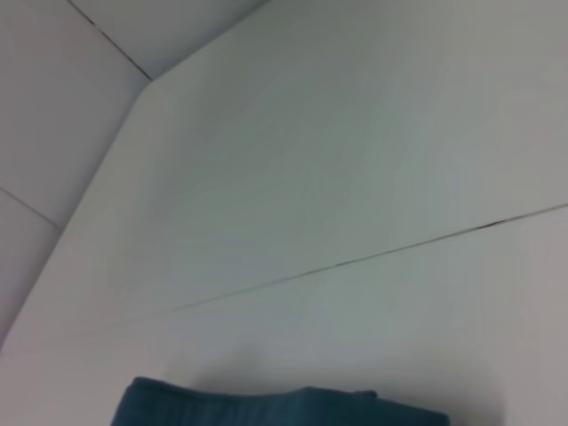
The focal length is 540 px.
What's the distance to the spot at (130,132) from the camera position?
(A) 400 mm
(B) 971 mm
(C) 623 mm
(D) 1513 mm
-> B
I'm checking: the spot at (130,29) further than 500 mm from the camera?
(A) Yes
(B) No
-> A
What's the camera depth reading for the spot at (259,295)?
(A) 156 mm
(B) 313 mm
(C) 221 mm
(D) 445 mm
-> D
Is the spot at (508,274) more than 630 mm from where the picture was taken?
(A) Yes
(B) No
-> B
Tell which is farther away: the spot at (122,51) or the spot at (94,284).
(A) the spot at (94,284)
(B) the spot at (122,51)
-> B
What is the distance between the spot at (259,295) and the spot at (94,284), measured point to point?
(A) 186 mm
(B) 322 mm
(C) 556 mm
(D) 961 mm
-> B
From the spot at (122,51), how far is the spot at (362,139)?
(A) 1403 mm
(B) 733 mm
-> B
